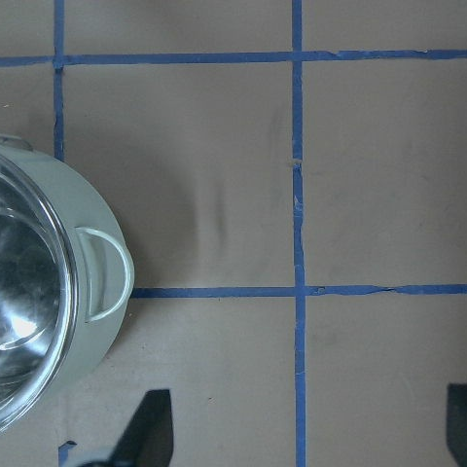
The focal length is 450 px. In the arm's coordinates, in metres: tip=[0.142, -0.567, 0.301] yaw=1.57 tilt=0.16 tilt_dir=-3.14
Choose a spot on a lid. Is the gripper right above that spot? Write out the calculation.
Lid: at (16, 276)
Where the gripper would land: (286, 303)
Gap right in the image ~ -0.253 m
Gap up in the image ~ 0.036 m
Image right, in the arm's axes = (cos(yaw), sin(yaw)) = (cos(1.57), sin(1.57)) = (0.001, 1.000)
Image up, in the arm's axes = (-sin(yaw), cos(yaw)) = (-1.000, 0.001)
Move = gap right * image right + gap up * image up = -0.253 * (0.001, 1.000) + 0.036 * (-1.000, 0.001) = (-0.036, -0.253) m
Target = tip + move = (0.142, -0.567) + (-0.036, -0.253) = (0.106, -0.820) m
Distance to move = sqrt((-0.036)**2 + (-0.253)**2) = 0.256 m
Lined up (within 0.02 m)? 0.256 >= 0.02, so no
